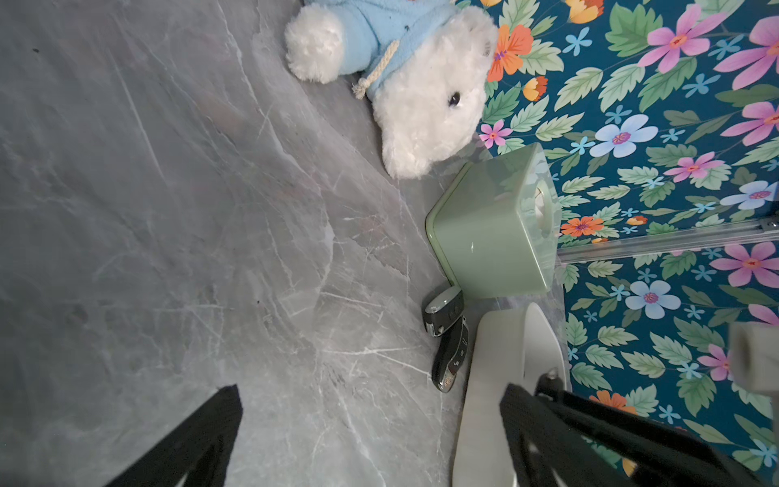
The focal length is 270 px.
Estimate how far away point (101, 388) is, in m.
0.12
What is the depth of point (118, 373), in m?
0.12
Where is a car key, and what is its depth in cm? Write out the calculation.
Pixel: (450, 357)
Endpoints: (439, 389), (464, 317)
Apparent size = sqrt((464 - 439)**2 + (389 - 317)**2) = 76 px
Real size ~ 7.8 cm
Distance from the camera = focal length * real size / apparent size = 270 * 7.8 / 76 = 27.7 cm
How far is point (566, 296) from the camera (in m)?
0.77
